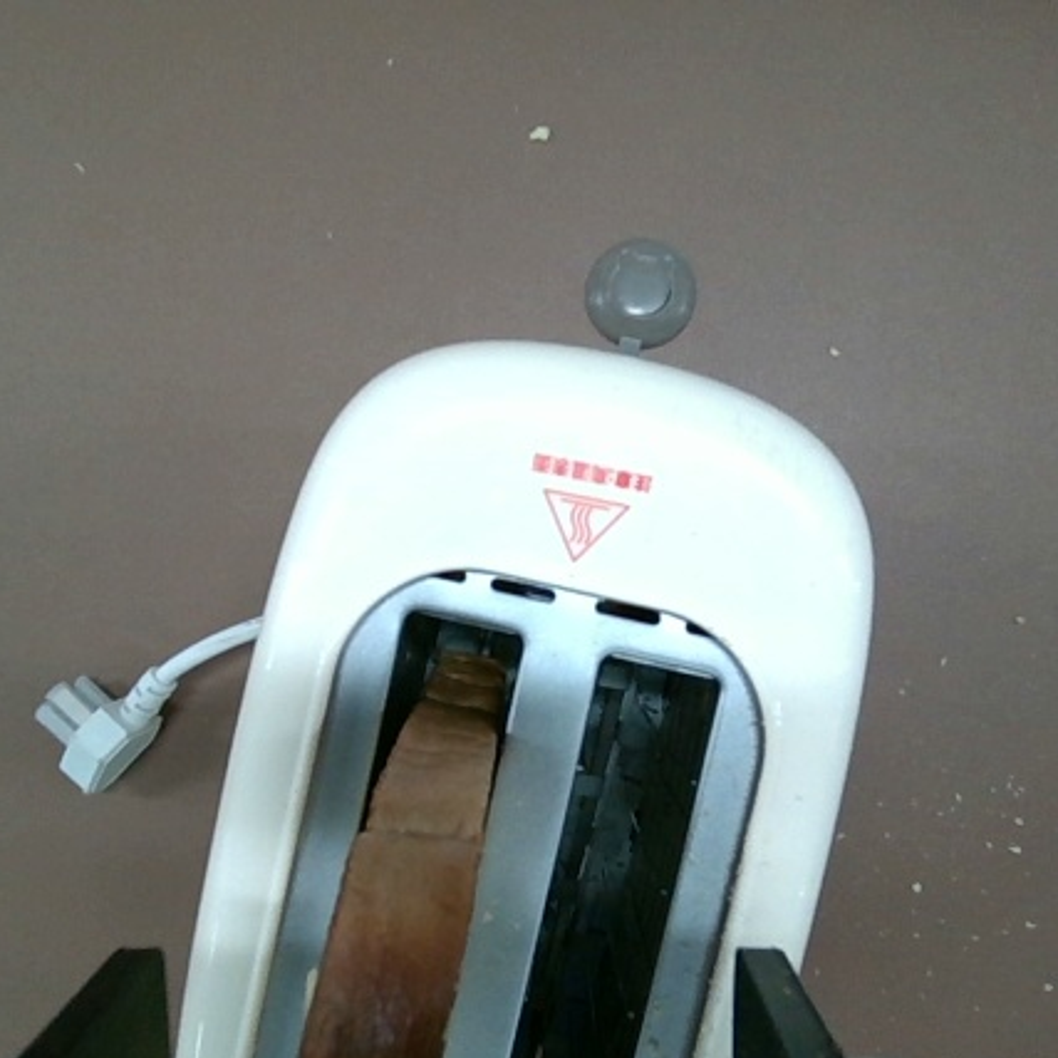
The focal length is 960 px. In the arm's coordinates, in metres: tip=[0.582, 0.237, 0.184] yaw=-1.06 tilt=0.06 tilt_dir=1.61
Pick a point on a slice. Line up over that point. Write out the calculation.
Slice: pixel (419, 920)
Where the gripper would land: (453, 968)
Error right in the image: about 0.000 m
Error up in the image: about 0.021 m
Image right, in the arm's axes = (cos(yaw), sin(yaw)) = (cos(-1.06), sin(-1.06)) = (0.489, -0.872)
Image up, in the arm's axes = (-sin(yaw), cos(yaw)) = (0.872, 0.489)
Move = error right * image right + error up * image up = 0.000 * (0.489, -0.872) + 0.021 * (0.872, 0.489) = (0.018, 0.010) m
Target = tip + move = (0.582, 0.237) + (0.018, 0.010) = (0.600, 0.247) m
Length of the move = sqrt(0.018^2 + 0.010^2) = 0.021 m
Lined up before the move (within 0.02 m)? 0.021 >= 0.02, so no
